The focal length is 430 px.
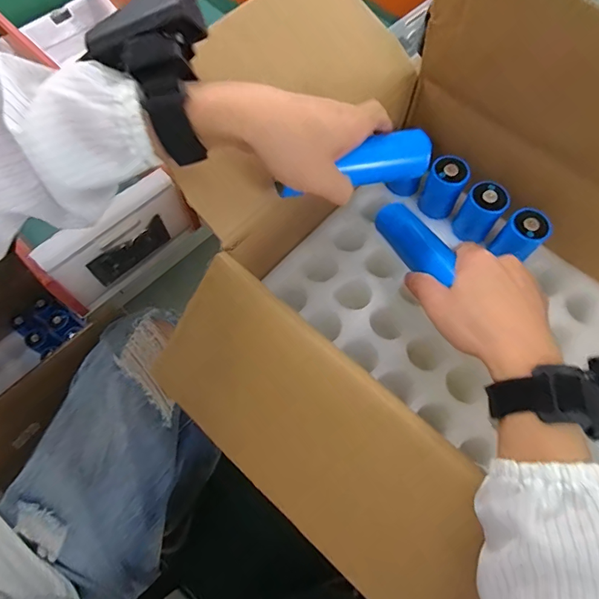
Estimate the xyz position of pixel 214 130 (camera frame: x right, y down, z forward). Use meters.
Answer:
(-0.053, -0.107, 0.271)

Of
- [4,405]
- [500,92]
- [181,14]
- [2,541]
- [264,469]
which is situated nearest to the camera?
[181,14]

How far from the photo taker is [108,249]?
1.630 feet

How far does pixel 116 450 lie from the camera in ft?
1.80

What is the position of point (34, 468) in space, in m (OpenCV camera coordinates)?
(-0.322, 0.206, 0.528)

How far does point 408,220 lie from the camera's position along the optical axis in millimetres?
417

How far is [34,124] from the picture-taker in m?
0.24

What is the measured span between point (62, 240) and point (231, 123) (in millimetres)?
282

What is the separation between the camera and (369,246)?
0.49 metres

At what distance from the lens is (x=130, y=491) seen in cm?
55.2

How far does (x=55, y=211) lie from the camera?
28.6cm

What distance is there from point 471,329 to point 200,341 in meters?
0.21

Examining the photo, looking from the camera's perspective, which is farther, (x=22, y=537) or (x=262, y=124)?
(x=22, y=537)

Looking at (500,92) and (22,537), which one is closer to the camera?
(500,92)

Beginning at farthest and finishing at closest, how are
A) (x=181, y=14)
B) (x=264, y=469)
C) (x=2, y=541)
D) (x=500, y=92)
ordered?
(x=2, y=541) → (x=500, y=92) → (x=264, y=469) → (x=181, y=14)

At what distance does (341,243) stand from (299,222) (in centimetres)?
5.9

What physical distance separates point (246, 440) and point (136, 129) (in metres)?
0.23

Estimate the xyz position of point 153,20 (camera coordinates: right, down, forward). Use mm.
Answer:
(-85, -162, 250)

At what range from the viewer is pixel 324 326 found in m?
0.45

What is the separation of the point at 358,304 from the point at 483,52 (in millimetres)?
255

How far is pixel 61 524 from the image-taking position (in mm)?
507

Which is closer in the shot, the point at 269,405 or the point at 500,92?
the point at 269,405

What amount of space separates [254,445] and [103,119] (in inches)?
9.79
